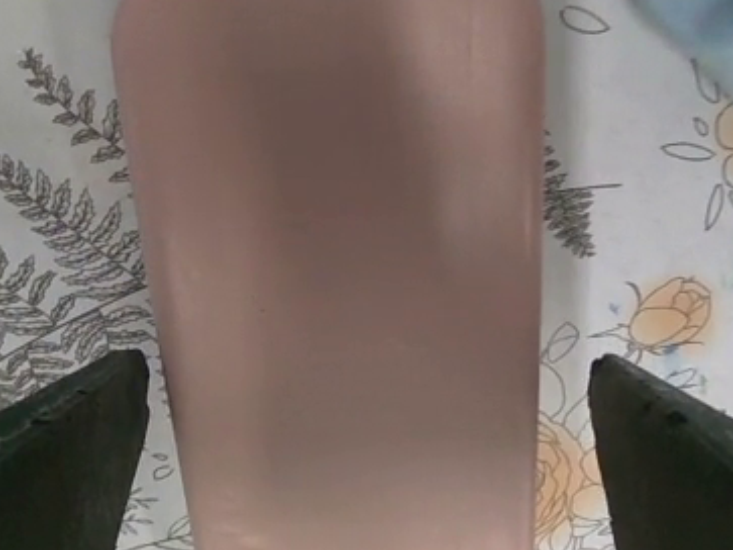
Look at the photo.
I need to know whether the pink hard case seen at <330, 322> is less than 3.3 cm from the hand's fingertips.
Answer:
yes
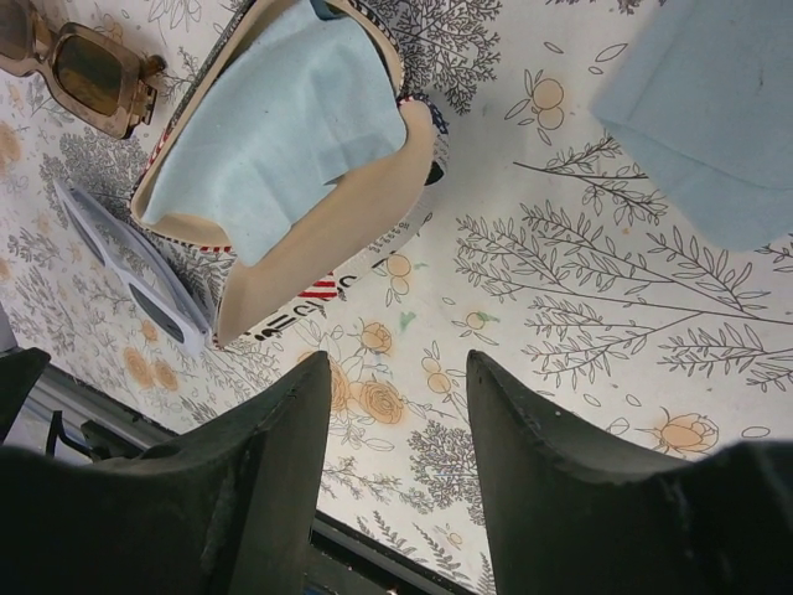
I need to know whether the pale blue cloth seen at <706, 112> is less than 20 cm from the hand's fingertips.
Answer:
yes
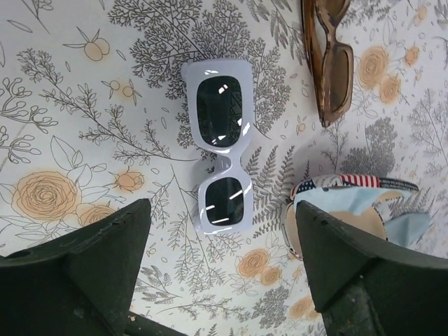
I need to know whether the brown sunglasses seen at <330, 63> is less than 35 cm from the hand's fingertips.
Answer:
yes
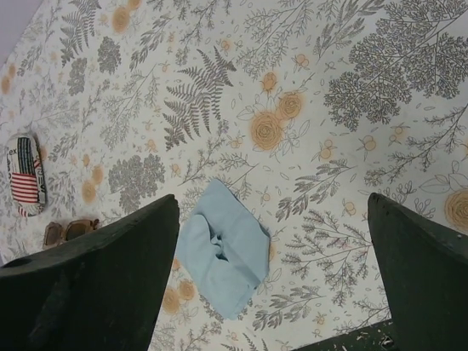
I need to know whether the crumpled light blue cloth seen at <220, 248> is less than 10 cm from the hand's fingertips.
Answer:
no
